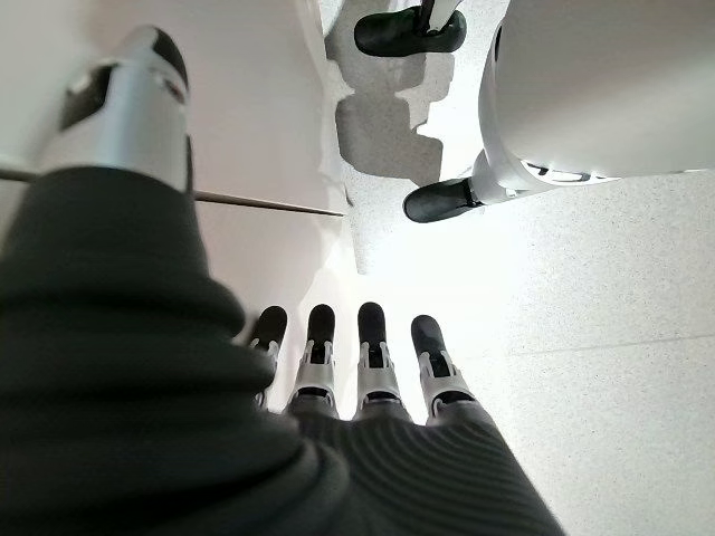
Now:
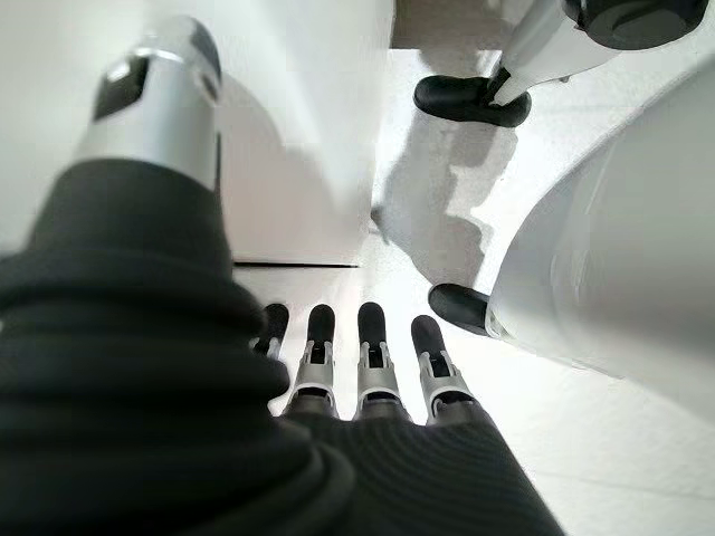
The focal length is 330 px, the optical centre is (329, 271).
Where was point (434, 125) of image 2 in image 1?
[380, 65]
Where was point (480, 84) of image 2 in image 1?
[413, 13]
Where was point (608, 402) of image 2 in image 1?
[587, 278]
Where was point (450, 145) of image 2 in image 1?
[401, 80]
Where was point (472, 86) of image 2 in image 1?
[406, 17]
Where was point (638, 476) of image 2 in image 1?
[626, 334]
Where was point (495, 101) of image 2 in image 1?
[431, 27]
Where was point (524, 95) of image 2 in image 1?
[455, 14]
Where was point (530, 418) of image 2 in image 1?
[522, 309]
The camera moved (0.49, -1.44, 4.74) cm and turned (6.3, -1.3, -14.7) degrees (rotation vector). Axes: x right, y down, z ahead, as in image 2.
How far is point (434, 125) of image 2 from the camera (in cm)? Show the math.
Match in image 1: (380, 65)
Lens distortion: small
Without the rotation = (380, 65) rotated by (-6.3, 1.3, 14.7) degrees = (428, 130)
Shift in x = 428 − 434 = -6 px, too small to triangulate
Depth by eye ≈ 54.9 cm
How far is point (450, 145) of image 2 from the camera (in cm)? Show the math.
Match in image 1: (401, 80)
Lens distortion: small
Without the rotation = (401, 80) rotated by (-6.3, 1.3, 14.7) degrees = (445, 148)
Shift in x = 445 − 450 = -5 px, too small to triangulate
Depth by eye ≈ 54.6 cm
